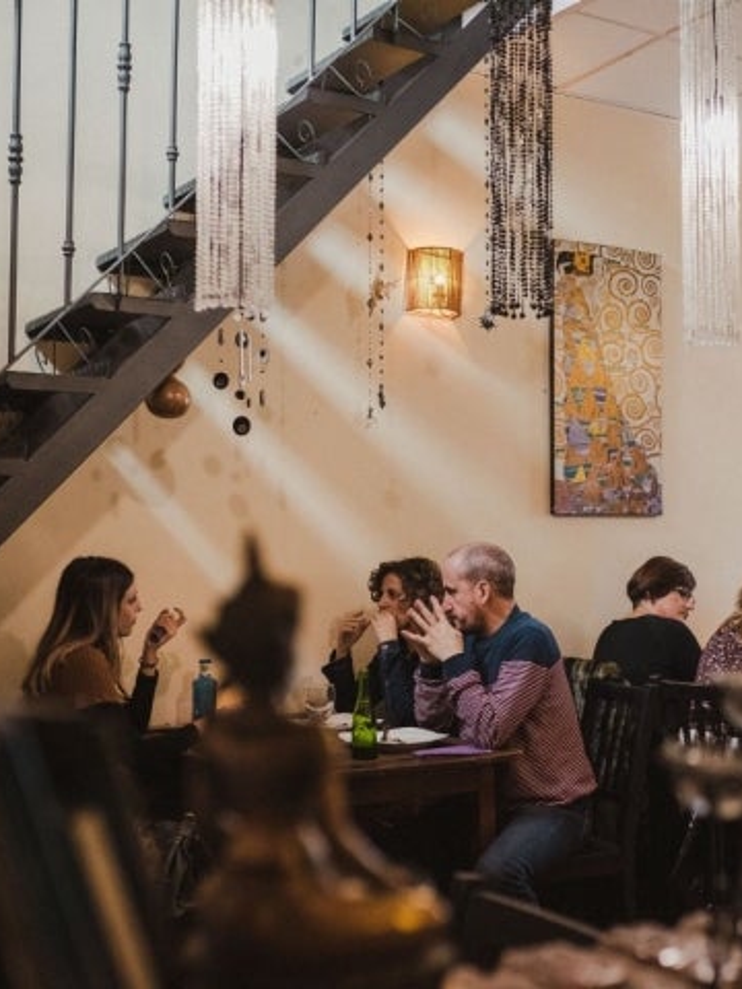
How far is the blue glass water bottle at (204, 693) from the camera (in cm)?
480.1
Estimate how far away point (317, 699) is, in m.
4.180
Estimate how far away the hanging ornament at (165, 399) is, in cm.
499.6
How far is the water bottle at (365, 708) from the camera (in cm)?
382.2
